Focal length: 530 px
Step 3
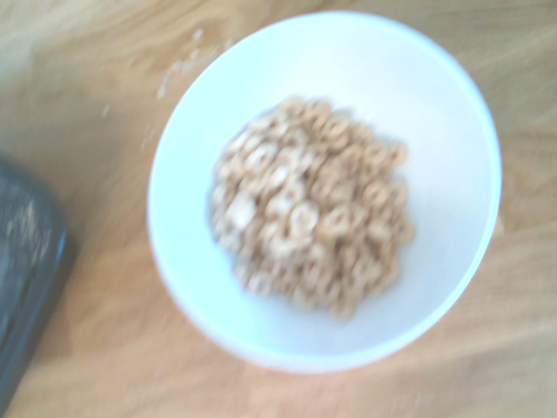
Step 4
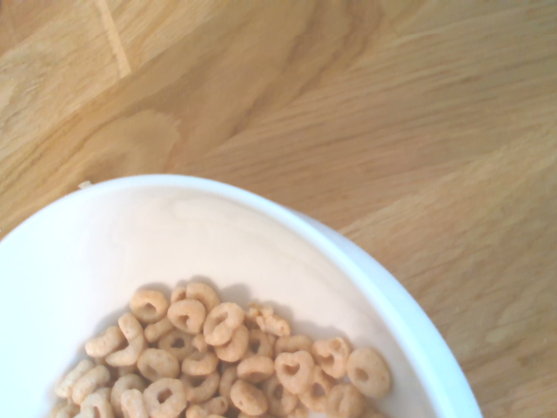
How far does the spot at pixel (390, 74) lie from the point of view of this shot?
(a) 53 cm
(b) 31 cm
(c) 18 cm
(c)
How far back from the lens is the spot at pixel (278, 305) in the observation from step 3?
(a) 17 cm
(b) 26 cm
(b)
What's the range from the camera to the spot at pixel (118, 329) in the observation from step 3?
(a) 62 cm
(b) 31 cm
(b)
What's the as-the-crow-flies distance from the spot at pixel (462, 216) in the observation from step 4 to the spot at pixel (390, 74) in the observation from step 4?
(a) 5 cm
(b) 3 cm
(a)
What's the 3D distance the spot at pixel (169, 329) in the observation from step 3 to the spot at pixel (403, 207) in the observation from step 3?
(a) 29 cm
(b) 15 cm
(b)
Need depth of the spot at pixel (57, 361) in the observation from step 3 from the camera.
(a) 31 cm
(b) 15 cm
(a)
